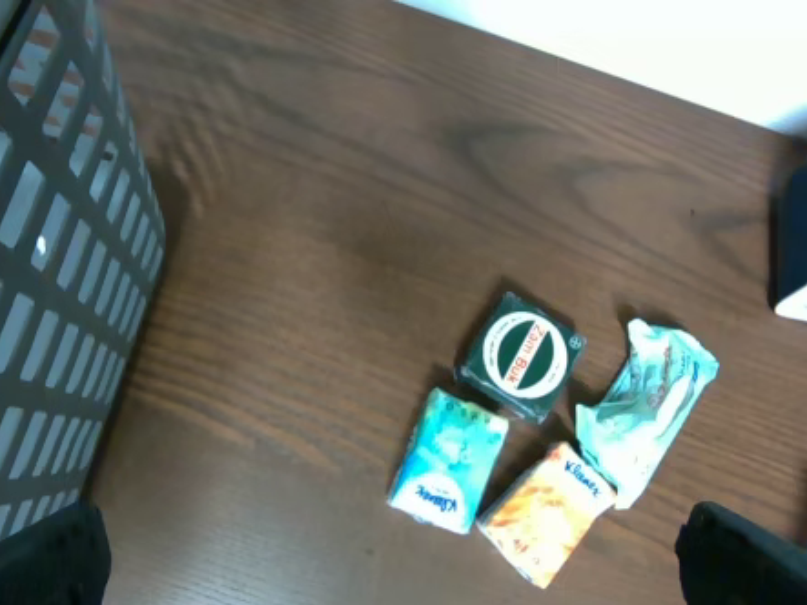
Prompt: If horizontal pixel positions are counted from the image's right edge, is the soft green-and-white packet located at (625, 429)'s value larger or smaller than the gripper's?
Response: smaller

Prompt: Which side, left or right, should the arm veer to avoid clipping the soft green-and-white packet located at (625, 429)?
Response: left

